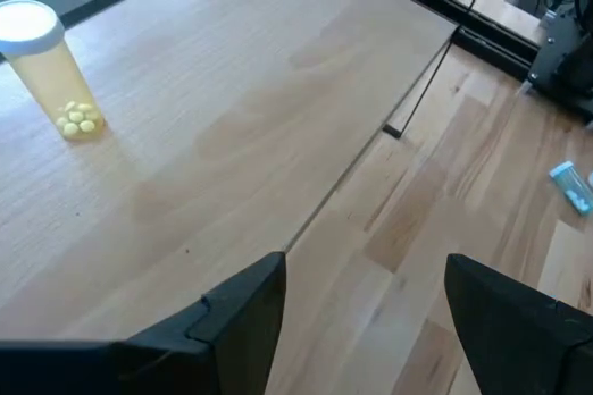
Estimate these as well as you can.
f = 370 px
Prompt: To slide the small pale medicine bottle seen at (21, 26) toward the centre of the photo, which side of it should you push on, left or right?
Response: Left

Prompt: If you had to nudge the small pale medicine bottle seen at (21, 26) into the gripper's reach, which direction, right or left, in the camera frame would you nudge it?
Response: Right

